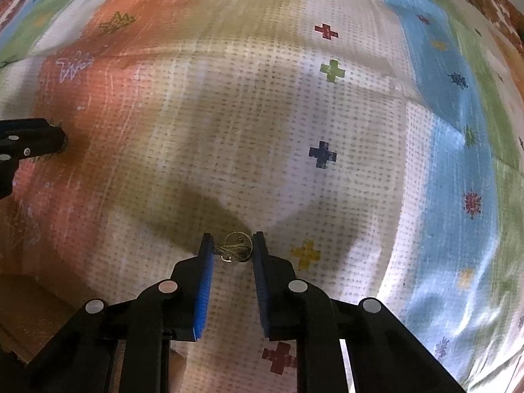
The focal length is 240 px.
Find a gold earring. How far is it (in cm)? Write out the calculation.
Position in the image: (235, 246)
Opposite edges: (234, 231), (234, 261)
Size in pixels = 261 − 231 = 30 px
Physical size ≈ 1.6 cm
Distance from the camera = focal length × physical size ÷ size in pixels = 240 × 1.6 ÷ 30 = 12.8 cm
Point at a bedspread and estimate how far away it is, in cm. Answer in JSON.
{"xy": [355, 84], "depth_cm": 13.3}
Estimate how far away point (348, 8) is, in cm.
16.3
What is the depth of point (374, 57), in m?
0.148
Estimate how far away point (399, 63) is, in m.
0.147
